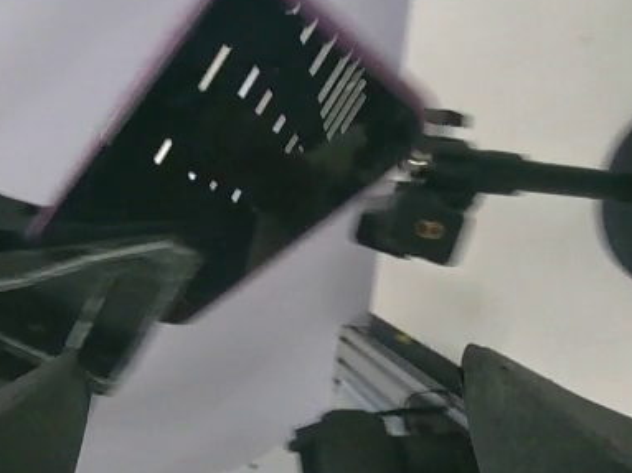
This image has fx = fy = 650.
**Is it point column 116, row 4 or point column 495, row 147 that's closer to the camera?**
Point column 495, row 147

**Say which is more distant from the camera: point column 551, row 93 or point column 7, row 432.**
Point column 551, row 93

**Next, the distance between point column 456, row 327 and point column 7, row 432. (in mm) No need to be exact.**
532 mm

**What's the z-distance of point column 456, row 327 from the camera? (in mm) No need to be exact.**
599 mm

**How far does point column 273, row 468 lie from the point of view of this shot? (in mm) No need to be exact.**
507 mm

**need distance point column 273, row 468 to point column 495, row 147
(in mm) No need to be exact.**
328 mm

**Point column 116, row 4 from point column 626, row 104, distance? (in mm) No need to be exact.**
499 mm

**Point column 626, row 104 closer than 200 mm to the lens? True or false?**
False

